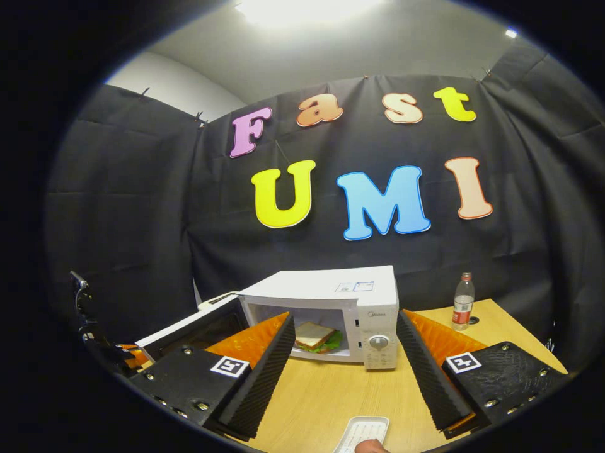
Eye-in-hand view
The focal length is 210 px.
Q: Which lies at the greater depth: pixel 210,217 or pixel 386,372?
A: pixel 210,217
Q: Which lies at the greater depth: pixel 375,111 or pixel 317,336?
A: pixel 375,111
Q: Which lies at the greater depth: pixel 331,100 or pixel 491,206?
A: pixel 331,100
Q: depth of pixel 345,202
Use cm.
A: 80.9 cm
